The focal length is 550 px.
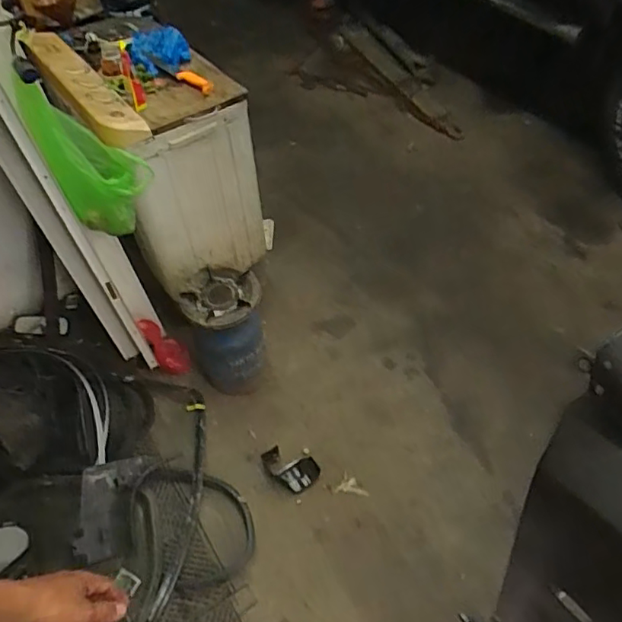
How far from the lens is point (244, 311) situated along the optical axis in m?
1.41

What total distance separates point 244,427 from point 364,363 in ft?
1.31

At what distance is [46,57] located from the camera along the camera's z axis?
4.932ft

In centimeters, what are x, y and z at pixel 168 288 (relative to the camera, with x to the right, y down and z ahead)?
(-40.6, -6.5, 155.8)

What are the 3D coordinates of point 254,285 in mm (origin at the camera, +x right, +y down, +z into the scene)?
(-150, -67, 1460)

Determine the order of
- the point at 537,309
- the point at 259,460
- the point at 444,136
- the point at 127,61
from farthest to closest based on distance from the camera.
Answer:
1. the point at 444,136
2. the point at 537,309
3. the point at 259,460
4. the point at 127,61

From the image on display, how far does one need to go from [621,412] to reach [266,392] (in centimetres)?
118.1

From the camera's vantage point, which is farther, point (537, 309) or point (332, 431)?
point (537, 309)

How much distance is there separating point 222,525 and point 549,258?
1.39 metres

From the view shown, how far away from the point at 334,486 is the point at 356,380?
1.041ft

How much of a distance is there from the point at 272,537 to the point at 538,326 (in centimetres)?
125.7

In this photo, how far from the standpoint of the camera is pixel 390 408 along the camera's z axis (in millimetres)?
1574

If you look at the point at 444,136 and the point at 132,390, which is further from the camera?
the point at 444,136

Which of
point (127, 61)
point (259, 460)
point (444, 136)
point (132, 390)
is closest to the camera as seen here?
point (127, 61)

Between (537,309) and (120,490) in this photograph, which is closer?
(120,490)

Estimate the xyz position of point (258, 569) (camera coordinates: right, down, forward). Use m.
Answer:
(-0.128, 0.624, 1.343)

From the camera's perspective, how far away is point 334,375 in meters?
1.65

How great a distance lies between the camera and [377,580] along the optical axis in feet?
4.33

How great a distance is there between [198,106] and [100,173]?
0.30 m

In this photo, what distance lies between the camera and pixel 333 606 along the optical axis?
1.30m

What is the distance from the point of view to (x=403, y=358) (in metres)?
1.66

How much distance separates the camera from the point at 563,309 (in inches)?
79.97

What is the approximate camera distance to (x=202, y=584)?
1330 millimetres
